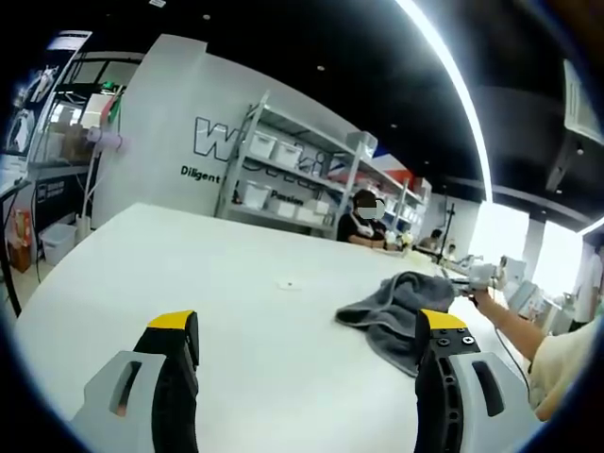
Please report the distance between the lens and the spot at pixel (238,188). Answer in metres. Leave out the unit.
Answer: 2.482
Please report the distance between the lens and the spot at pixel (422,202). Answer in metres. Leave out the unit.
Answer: 4.404
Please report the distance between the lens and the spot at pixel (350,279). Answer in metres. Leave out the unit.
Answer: 0.595
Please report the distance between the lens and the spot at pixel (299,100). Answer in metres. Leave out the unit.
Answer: 2.648
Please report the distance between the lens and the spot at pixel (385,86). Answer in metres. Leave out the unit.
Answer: 2.002
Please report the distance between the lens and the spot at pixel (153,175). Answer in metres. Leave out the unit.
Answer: 1.824
